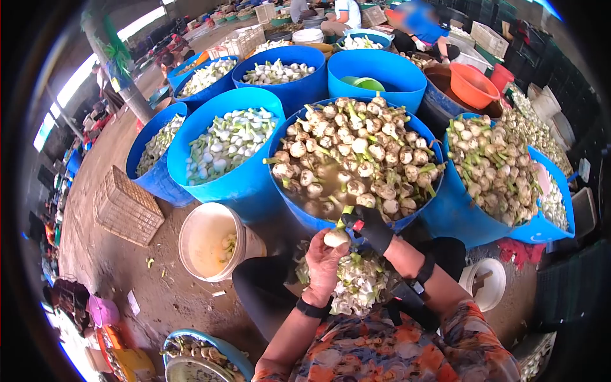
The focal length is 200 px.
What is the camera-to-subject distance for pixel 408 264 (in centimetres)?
31.6

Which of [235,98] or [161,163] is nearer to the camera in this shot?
[161,163]

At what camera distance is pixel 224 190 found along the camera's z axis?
2.024 feet

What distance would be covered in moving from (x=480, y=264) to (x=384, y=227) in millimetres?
652

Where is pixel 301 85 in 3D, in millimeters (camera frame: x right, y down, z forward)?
(-83, -510, 814)

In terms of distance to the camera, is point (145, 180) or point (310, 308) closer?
point (310, 308)

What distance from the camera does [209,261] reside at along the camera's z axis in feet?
2.453

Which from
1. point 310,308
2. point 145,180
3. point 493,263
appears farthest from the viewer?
point 145,180

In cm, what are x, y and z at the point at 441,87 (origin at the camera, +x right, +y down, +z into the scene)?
(73.4, -63.9, 86.9)

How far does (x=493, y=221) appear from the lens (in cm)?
44.6

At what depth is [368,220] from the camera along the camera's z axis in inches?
13.83

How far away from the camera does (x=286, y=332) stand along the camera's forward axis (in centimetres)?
29.3

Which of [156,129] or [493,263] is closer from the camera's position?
[493,263]

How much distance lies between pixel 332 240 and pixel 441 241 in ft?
1.128

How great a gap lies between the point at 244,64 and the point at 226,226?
1.031 m

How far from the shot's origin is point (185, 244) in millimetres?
625

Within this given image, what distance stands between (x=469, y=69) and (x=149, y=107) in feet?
7.785

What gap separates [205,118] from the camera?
2.767 feet

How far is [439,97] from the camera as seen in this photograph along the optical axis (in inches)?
29.71

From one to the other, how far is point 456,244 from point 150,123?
67.38 inches

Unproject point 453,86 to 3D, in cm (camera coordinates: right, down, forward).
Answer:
(77.9, -62.0, 79.1)

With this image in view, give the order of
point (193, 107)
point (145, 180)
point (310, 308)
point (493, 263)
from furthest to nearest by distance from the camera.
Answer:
point (193, 107), point (145, 180), point (493, 263), point (310, 308)

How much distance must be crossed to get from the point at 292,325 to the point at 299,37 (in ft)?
6.475
